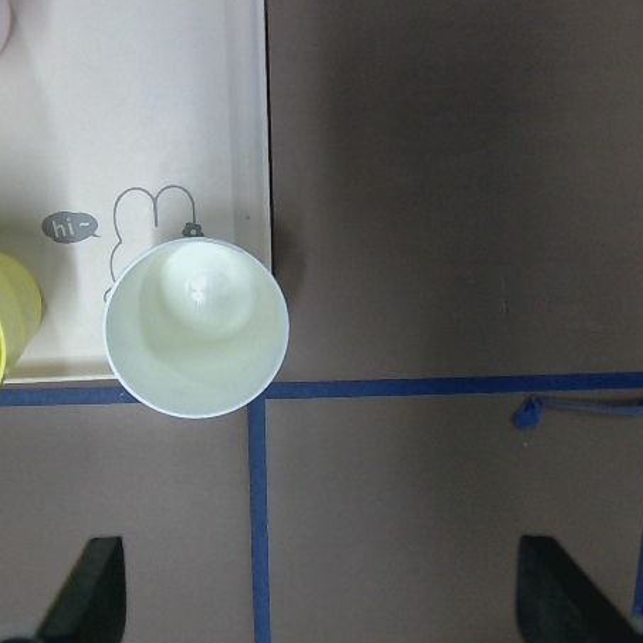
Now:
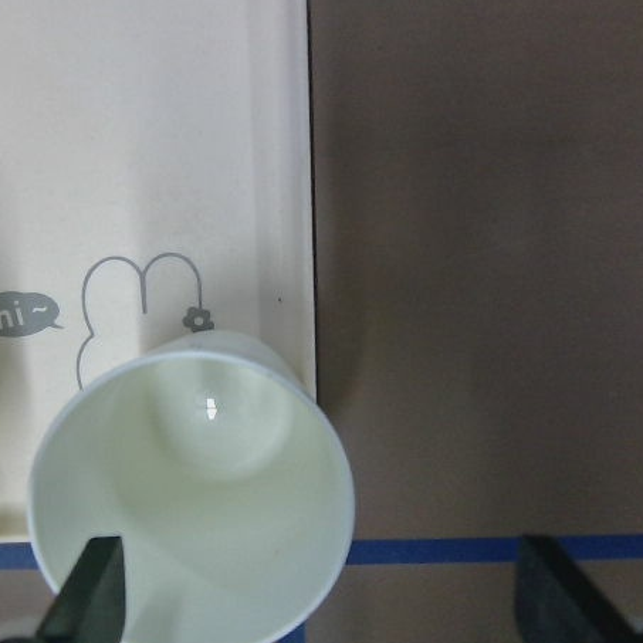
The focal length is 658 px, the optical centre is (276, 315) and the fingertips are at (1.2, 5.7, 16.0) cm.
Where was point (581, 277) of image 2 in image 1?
[451, 202]
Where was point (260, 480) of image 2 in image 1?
[236, 338]
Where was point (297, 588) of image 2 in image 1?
[253, 384]
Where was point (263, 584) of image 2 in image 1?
[235, 384]
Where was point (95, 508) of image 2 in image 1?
[134, 344]
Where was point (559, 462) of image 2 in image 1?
[435, 327]
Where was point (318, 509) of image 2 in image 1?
[271, 342]
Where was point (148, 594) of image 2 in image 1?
[167, 389]
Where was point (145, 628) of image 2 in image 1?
[167, 402]
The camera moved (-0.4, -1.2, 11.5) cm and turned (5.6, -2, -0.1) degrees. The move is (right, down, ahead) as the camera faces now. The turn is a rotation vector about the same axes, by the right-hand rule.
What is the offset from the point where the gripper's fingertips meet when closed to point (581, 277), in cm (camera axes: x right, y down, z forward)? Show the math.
Match in image 1: (451, 202)
Lens distortion: small
With the camera's turn undone = (451, 202) rotated by (-5.6, 2, 0.1) degrees = (474, 267)
Shift in x = 474 − 581 = -107 px
Pixels from centre = 474 − 276 = 198 px
Depth = (focal length × move right − pixels from centre × move ahead) / shift = (658 × (-0.4) − 198 × 11.5) / (-107) = (-263.2 − 2277) / (-107) = -2540.2 / (-107) = 23.7 cm
Right of the camera = (x − centre x) × depth / focal length = (581 − 276) × 23.7 / 658 = 11.0 cm
Down from the camera = (y − centre y) × depth / focal length = (277 − 315) × 23.7 / 658 = -1.4 cm
Offset = (right, down, depth) − fingertips = (11.0, -1.4, 23.7) − (1.2, 5.7, 16.0) = (9.8, -7.1, 7.7) cm
Between the fingers? no
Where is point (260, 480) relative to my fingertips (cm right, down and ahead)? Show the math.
Match in image 1: (236, 338)
Lens distortion: small
With the camera's turn undone = (236, 338) rotated by (-5.6, 2, 0.1) degrees = (259, 403)
Shift in y = 403 − 480 = -77 px
Pixels from centre = 403 − 315 = 88 px
Depth = (focal length × move down − pixels from centre × move ahead) / shift = (658 × (-1.2) − 88 × 11.5) / (-77) = (-789.6 − 1012) / (-77) = -1801.6 / (-77) = 23.4 cm
Right of the camera = (x − centre x) × depth / focal length = (260 − 276) × 23.4 / 658 = -0.6 cm
Down from the camera = (y − centre y) × depth / focal length = (480 − 315) × 23.4 / 658 = 5.9 cm
Offset = (right, down, depth) − fingertips = (-0.6, 5.9, 23.4) − (1.2, 5.7, 16.0) = (-1.8, 0.2, 7.4) cm
Between the fingers? no
